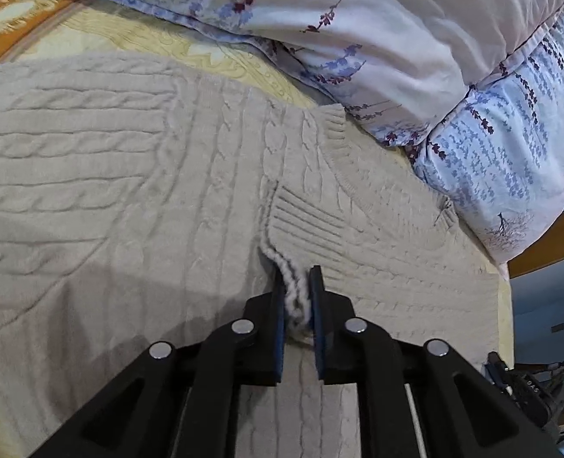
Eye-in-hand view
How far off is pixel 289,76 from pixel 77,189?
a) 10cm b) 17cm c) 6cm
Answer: b
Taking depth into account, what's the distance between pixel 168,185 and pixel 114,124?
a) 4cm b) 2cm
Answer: a
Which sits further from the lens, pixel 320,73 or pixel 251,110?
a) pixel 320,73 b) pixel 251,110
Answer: a
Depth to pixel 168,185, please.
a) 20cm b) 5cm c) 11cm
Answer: c
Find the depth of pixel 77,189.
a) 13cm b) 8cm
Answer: b
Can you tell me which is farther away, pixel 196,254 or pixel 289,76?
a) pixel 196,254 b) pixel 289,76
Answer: b
